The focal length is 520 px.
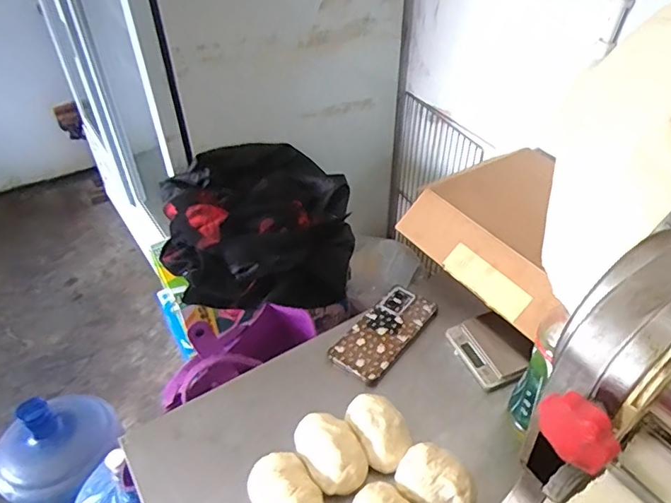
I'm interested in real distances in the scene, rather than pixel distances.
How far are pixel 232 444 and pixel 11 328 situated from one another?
1.415 meters

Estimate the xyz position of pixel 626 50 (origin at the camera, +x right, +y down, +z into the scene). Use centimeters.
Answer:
(21.5, -14.9, 36.8)

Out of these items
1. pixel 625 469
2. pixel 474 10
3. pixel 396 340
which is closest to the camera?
pixel 625 469

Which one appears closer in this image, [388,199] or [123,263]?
[388,199]

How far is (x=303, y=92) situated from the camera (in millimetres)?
1078

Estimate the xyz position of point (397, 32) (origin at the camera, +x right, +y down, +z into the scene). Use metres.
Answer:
(0.136, -0.481, 1.129)

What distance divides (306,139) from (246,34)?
0.878 ft

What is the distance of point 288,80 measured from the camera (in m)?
1.041

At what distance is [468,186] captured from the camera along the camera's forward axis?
2.747 feet

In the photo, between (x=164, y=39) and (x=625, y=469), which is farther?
(x=164, y=39)

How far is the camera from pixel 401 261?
110.5 cm

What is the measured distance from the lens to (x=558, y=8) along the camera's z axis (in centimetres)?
82.5

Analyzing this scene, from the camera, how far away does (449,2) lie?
1035 mm

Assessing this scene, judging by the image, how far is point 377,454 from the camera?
56.7cm

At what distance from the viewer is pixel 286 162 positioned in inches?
43.98

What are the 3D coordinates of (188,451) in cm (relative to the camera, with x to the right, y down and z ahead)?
(-16.6, 22.7, 60.2)

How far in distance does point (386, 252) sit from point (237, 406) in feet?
1.746

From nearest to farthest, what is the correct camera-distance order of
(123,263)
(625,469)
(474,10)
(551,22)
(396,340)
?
1. (625,469)
2. (396,340)
3. (551,22)
4. (474,10)
5. (123,263)

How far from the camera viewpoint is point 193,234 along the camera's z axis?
0.976m

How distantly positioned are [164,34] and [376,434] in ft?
2.396

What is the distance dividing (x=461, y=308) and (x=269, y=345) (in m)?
0.346

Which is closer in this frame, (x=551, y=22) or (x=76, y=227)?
(x=551, y=22)

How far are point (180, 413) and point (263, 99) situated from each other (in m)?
0.633
